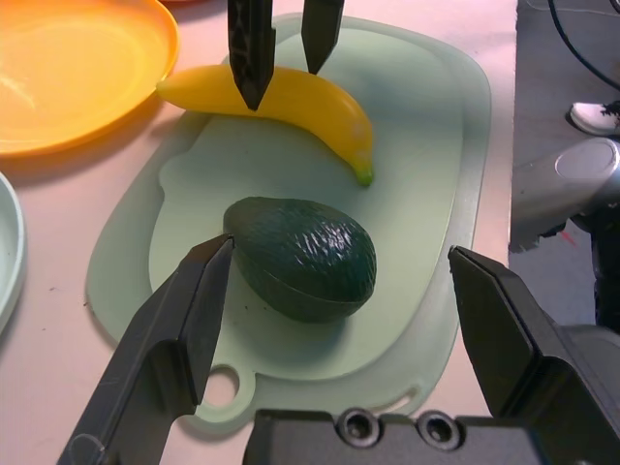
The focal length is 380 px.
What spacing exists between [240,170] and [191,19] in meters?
0.187

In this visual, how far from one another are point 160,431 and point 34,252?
0.217m

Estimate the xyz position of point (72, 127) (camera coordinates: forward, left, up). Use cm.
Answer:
(27.9, 17.4, 7.9)

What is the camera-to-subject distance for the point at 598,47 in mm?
1573

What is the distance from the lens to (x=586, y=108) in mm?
1333

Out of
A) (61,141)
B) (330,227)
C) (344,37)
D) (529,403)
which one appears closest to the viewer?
(529,403)

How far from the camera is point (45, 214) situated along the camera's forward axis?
25.4 centimetres

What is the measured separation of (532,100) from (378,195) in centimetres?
149.5

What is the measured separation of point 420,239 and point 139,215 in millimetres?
184

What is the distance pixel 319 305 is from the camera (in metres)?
0.179

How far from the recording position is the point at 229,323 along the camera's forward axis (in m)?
0.214

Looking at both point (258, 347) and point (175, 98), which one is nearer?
point (258, 347)

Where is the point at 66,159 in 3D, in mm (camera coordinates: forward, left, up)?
(277, 177, 55)

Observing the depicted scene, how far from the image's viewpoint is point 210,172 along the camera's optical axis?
0.268m

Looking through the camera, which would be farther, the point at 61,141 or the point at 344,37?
the point at 344,37

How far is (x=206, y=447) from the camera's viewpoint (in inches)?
7.36

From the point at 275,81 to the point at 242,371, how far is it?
0.642 feet

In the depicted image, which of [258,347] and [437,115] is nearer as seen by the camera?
[258,347]

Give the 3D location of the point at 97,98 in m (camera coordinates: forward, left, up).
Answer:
(0.296, 0.165, 0.106)

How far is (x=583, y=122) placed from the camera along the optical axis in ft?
4.335

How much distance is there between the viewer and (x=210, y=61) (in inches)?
12.82

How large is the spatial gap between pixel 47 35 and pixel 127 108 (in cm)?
13.8

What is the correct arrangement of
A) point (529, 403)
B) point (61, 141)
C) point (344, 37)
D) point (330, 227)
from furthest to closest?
point (344, 37) → point (61, 141) → point (330, 227) → point (529, 403)
